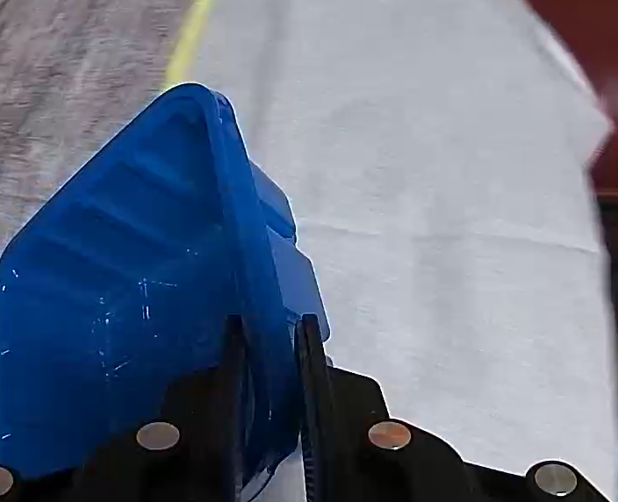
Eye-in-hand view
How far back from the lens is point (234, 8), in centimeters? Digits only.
34.9
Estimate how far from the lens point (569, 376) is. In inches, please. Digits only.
9.5
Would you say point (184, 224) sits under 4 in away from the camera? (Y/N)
N.
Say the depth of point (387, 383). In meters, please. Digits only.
0.238
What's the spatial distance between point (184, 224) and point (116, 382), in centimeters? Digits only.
6.7
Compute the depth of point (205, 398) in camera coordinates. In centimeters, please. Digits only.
8.9
